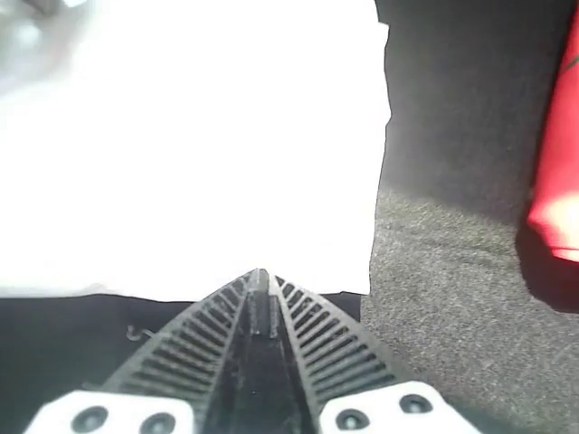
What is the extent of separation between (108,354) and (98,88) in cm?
11.6

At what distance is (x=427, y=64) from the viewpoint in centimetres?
21.0

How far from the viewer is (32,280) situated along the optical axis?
6.88 inches

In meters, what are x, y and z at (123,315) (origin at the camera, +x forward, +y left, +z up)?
(0.182, 0.071, -0.046)

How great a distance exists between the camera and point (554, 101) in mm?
201

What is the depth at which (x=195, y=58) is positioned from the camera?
0.607 feet

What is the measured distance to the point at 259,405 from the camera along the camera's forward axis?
17.3 centimetres

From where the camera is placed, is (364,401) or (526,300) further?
(526,300)

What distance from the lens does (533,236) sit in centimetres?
19.9

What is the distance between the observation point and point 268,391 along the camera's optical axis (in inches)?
6.87

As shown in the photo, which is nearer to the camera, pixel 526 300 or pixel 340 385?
pixel 340 385

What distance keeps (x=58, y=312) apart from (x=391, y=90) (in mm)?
187

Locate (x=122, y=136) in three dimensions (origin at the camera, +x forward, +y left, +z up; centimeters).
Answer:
(17.8, 7.0, 3.2)

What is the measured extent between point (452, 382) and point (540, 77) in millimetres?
158

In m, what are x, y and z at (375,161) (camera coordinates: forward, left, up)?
(0.182, -0.040, 0.022)

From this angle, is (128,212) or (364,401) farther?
(128,212)

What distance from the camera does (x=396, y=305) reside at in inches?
7.46

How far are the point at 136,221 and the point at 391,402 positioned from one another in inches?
5.14

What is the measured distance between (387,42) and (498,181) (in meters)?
0.089

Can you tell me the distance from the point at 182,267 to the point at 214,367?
0.286ft

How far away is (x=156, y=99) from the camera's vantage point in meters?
0.181
